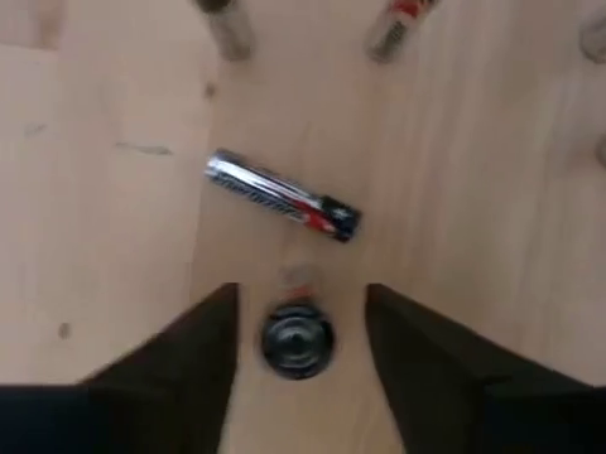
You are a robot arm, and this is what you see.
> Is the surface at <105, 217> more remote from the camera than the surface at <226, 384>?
Yes.
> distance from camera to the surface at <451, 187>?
12.2 cm.
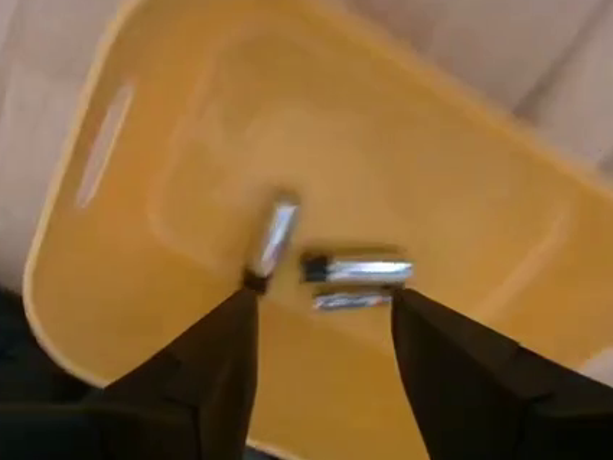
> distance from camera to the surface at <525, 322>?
25.7 cm.
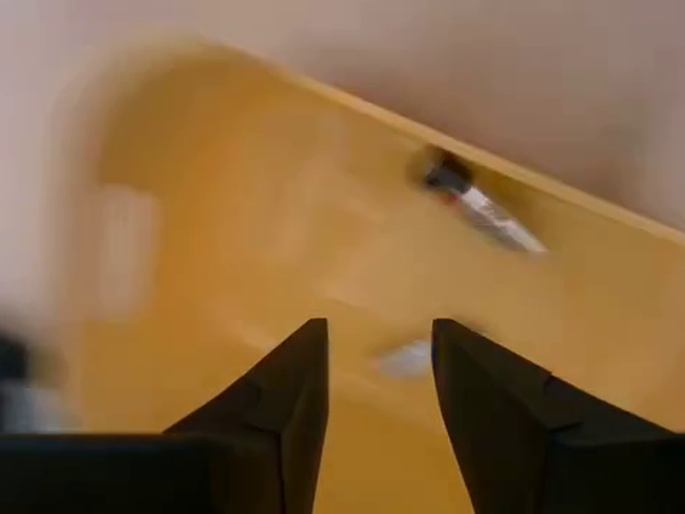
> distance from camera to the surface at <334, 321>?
21.1 cm.
